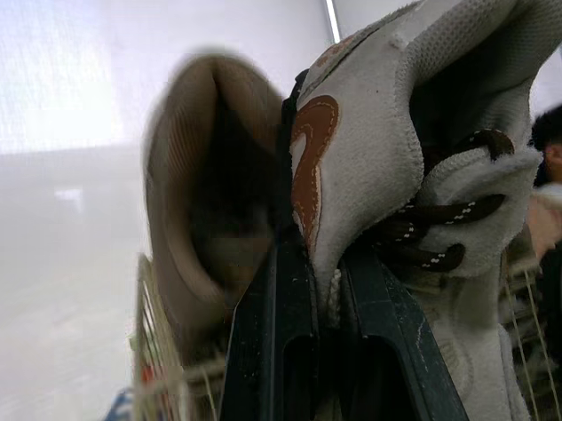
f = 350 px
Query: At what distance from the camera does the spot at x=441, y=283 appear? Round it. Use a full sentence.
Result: The camera sees the spot at x=441, y=283 at a depth of 8 cm.
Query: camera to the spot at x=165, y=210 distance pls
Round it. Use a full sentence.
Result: The range from the camera to the spot at x=165, y=210 is 11 cm.
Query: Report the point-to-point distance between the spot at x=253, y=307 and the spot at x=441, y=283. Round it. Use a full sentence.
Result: Measured point to point, the spot at x=253, y=307 and the spot at x=441, y=283 are 5 cm apart.
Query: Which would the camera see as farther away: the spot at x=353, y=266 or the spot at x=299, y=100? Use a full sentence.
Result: Of the pair the spot at x=353, y=266 and the spot at x=299, y=100, the one farther out is the spot at x=299, y=100.
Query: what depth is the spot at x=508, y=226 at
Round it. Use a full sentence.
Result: The estimated depth of the spot at x=508, y=226 from the camera is 8 cm.
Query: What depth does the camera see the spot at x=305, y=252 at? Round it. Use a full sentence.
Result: The camera sees the spot at x=305, y=252 at a depth of 7 cm.
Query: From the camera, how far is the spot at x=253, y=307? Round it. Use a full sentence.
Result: The camera sees the spot at x=253, y=307 at a depth of 6 cm.
